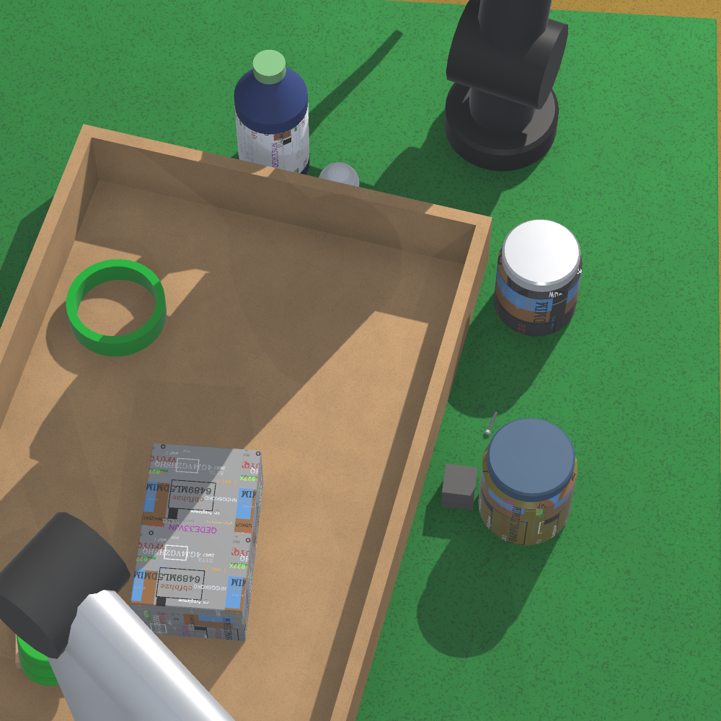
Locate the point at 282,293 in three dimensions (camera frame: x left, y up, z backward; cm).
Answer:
(7.3, 6.4, -218.4)

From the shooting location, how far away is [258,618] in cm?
202.0

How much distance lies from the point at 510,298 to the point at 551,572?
0.847 feet

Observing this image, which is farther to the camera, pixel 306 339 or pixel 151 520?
pixel 306 339

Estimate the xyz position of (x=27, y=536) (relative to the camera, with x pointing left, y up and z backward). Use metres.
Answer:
(0.298, -0.157, -2.058)

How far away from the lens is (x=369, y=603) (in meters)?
1.948

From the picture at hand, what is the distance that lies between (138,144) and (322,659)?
52.8 centimetres

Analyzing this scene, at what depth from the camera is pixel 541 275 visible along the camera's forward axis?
2.087 metres

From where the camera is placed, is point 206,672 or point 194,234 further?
point 194,234

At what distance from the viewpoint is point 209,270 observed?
2196 mm

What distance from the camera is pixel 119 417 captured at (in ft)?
6.946

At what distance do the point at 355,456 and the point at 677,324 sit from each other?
0.334 meters

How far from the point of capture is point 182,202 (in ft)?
7.329

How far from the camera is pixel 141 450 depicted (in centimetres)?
210.0

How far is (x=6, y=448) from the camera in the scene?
6.894 ft

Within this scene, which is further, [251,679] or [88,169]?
[88,169]

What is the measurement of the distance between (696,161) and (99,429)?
2.110ft
